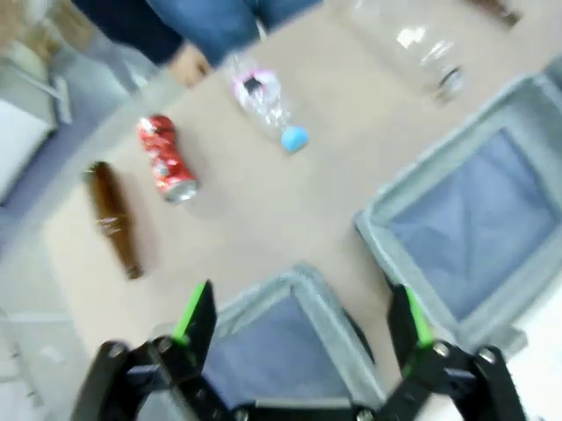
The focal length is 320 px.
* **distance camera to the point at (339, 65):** 42 cm
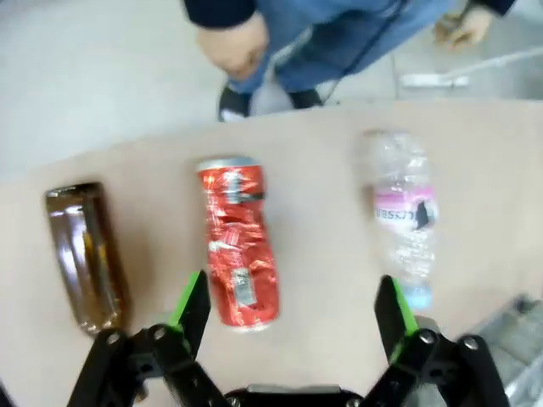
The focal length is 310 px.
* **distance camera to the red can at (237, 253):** 22 cm
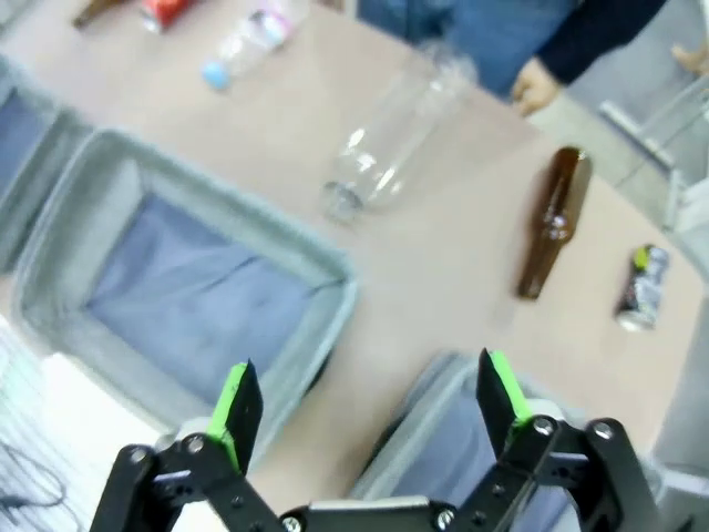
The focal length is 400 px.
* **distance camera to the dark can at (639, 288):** 39 cm
